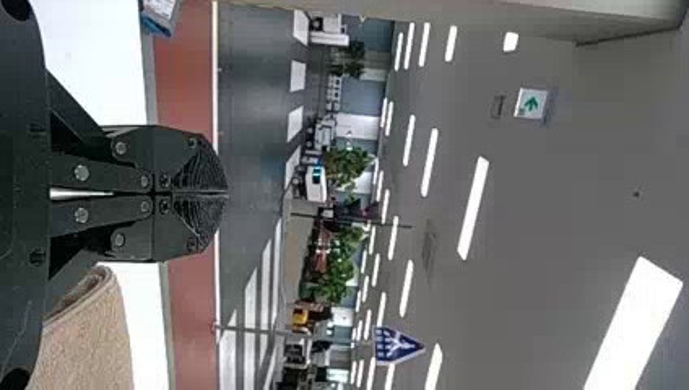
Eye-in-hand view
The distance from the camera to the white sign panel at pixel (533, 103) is 279.5 cm.
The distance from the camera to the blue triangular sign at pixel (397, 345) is 328.4 cm.
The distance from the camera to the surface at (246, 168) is 407.3 cm.
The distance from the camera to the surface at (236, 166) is 370.5 cm.
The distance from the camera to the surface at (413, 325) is 640.5 cm.
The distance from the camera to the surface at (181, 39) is 225.6 cm.
